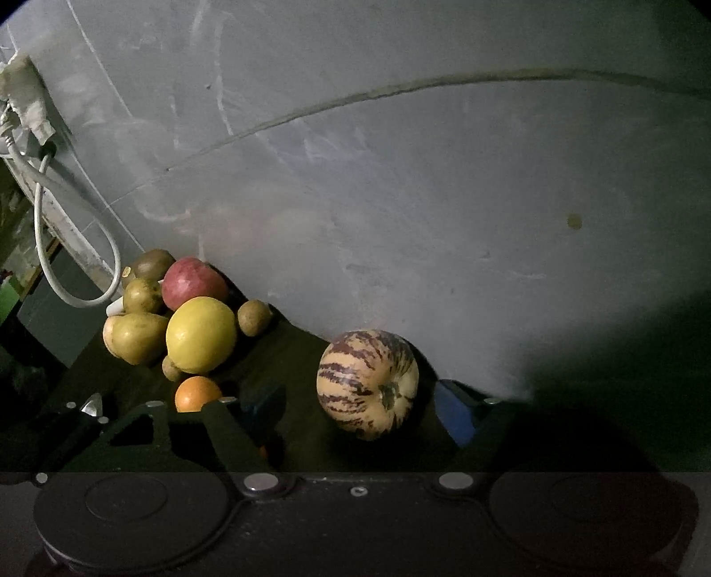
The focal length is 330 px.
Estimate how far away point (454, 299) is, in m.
0.112
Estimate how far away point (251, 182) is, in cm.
13.4
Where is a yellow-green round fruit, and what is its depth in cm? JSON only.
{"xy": [201, 335], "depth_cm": 22.3}
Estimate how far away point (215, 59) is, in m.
0.083
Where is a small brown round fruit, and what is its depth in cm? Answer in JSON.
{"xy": [255, 315], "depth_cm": 24.9}
